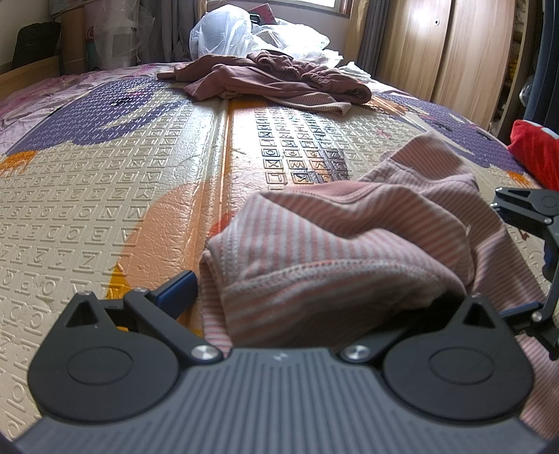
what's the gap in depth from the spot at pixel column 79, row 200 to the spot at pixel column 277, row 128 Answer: 16.1 centimetres
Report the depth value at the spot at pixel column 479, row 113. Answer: 91.7 centimetres
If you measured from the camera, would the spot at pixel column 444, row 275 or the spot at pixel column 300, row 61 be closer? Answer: The spot at pixel column 444, row 275
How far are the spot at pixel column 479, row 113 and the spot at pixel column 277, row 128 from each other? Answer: 119.7 centimetres
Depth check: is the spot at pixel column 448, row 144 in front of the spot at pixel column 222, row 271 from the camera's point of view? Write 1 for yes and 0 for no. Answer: 0
